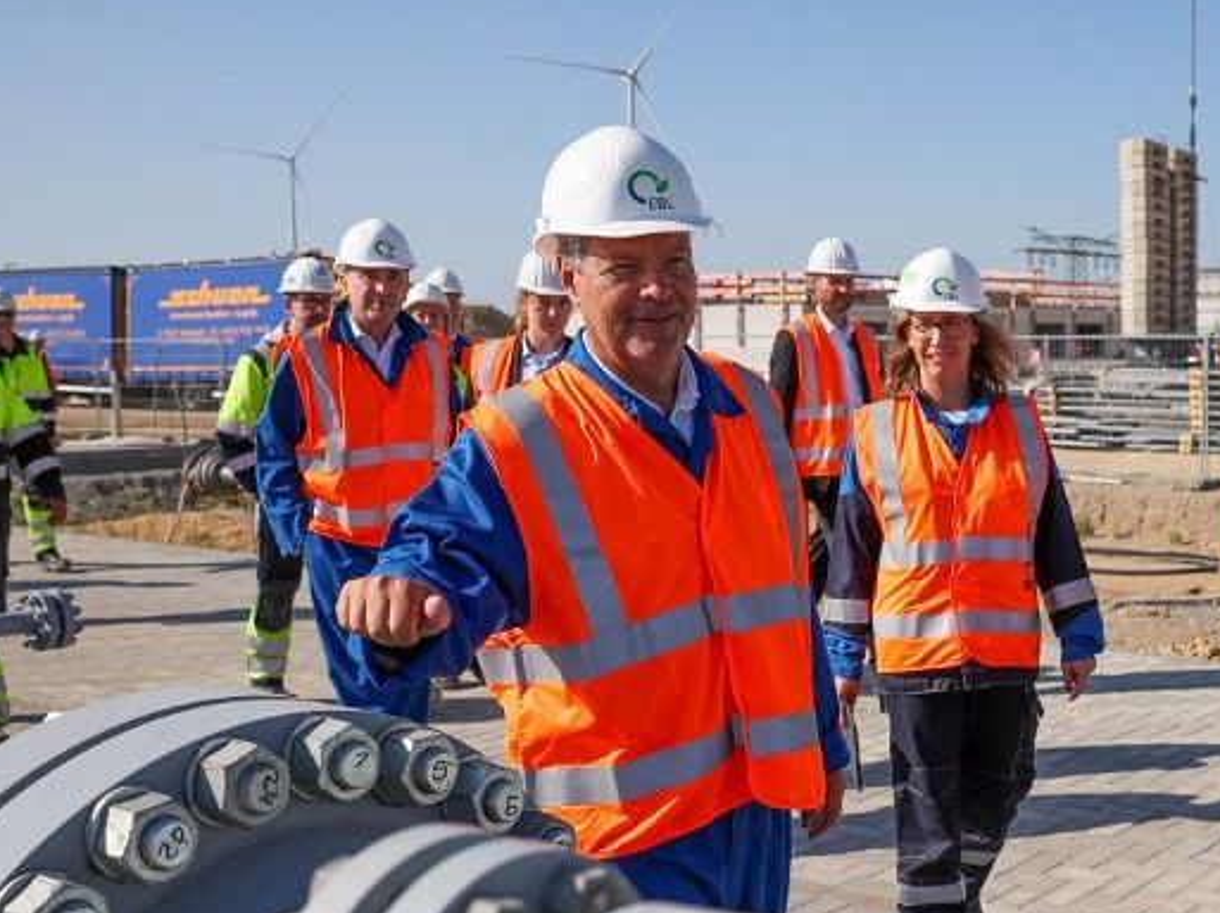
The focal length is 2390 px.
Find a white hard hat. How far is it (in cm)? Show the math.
Position in the image: (617, 191)
Edges: (543, 198), (693, 184)
Span in the image = sqrt((693 - 543)**2 + (198 - 184)**2) = 151 px
Real span ~ 23.8 cm
Distance from the camera = focal length * real span / span in the image = 2390 * 23.8 / 151 = 376.7 cm
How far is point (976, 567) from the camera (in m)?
5.454
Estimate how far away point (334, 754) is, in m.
2.732
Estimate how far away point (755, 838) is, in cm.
392.8
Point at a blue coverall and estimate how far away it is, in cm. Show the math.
Position in the image: (498, 597)
Edges: (457, 441), (783, 909)
Span in the image = sqrt((783 - 457)**2 + (909 - 441)**2) = 570 px
Real span ~ 86.9 cm
Distance from the camera = focal length * real span / span in the image = 2390 * 86.9 / 570 = 364.4 cm
